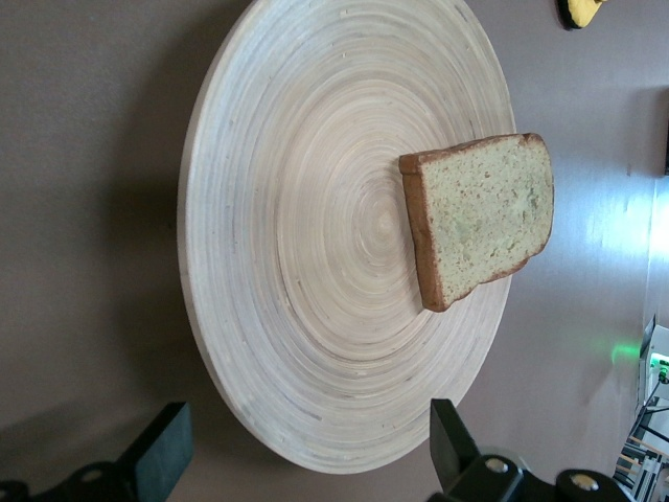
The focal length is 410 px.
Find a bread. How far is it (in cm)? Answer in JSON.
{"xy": [479, 196], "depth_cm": 29.7}
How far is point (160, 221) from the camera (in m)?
0.182
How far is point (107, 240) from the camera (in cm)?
16.7
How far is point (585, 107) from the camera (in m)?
0.573
